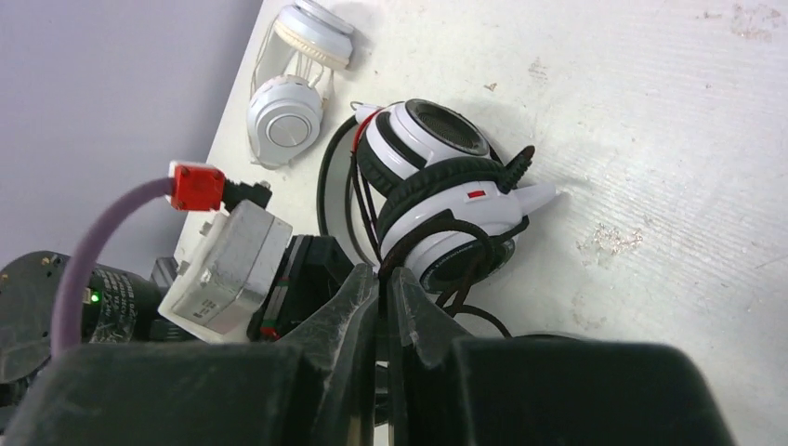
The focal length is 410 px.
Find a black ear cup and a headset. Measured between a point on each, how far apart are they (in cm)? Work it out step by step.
Black ear cup: at (453, 172), depth ≈ 23.4 cm
Headset: at (308, 32), depth ≈ 39.5 cm
Difference across the image ≈ 19.6 cm
Depth difference = 39.5 − 23.4 = 16.1 cm
Total distance = √(difference across the image² + depth difference²) = √(19.6² + 16.1²) = 25.4 cm
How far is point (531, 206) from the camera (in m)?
0.260
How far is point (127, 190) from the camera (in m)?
0.639
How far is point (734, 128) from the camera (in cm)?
22.0
